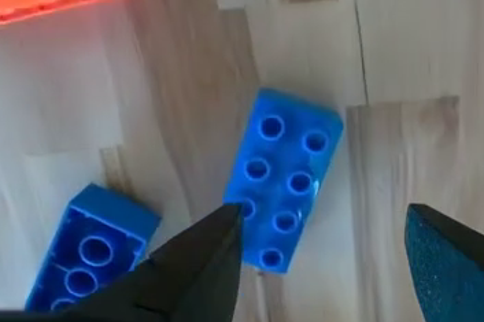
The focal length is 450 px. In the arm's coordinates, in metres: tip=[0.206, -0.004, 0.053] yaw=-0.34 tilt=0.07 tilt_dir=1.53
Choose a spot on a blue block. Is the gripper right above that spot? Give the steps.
Blue block: at (281, 178)
Where the gripper would land: (323, 163)
Offset right in the picture ~ -0.015 m
Offset up in the picture ~ -0.006 m
Picture right, in the arm's axes = (cos(yaw), sin(yaw)) = (cos(-0.34), sin(-0.34)) = (0.943, -0.333)
Picture up, in the arm's axes = (-sin(yaw), cos(yaw)) = (0.333, 0.943)
Move = offset right * picture right + offset up * picture up = -0.015 * (0.943, -0.333) + (-0.006) * (0.333, 0.943) = (-0.016, -0.001) m
Target = tip + move = (0.206, -0.004) + (-0.016, -0.001) = (0.190, -0.005) m
Distance to move = sqrt((-0.016)**2 + (-0.001)**2) = 0.016 m
Lined up (within 0.02 m)? 0.016 < 0.02, so yes
